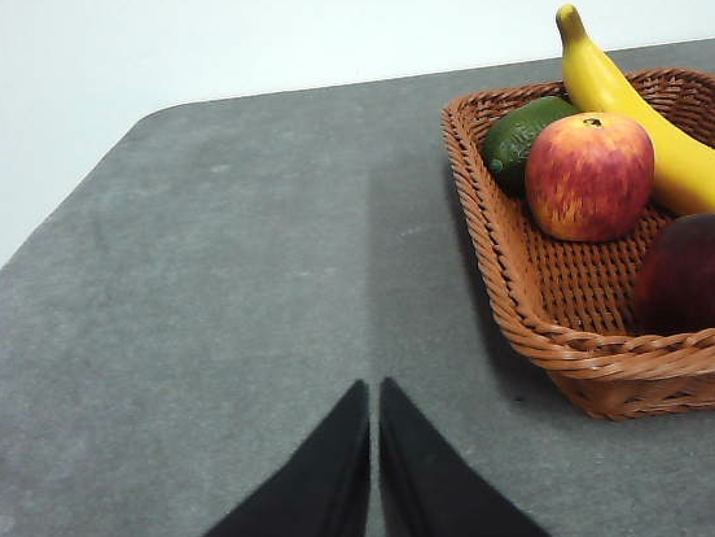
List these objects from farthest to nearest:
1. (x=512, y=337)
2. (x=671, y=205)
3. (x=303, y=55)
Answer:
(x=303, y=55) → (x=671, y=205) → (x=512, y=337)

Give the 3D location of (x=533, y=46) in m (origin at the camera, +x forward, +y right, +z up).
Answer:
(0.677, 0.204, 0.259)

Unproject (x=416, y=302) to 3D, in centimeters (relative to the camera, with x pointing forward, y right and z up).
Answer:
(33.4, 3.4, -2.0)

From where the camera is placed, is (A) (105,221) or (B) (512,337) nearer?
(B) (512,337)

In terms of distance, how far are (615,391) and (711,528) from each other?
0.180 ft

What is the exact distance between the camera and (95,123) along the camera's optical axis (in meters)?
0.725

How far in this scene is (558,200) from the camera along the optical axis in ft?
1.055

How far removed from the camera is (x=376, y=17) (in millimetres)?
657

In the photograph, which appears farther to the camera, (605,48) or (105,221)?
(605,48)

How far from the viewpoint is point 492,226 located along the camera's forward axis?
0.899 ft

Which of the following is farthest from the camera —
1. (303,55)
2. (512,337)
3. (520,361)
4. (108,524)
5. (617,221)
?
(303,55)

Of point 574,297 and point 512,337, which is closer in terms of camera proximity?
point 512,337

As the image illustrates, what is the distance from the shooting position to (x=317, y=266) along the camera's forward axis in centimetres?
37.9

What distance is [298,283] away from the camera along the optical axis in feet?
1.202

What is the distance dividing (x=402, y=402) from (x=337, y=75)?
63.7cm

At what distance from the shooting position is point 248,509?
78 mm

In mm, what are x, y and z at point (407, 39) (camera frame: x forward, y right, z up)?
(671, 57, 263)

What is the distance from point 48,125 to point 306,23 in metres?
0.339

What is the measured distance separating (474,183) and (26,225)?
0.696 metres

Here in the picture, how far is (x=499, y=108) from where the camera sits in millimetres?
423

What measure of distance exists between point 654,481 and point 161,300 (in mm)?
284

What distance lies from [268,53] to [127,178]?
238 mm

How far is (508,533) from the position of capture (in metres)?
0.071
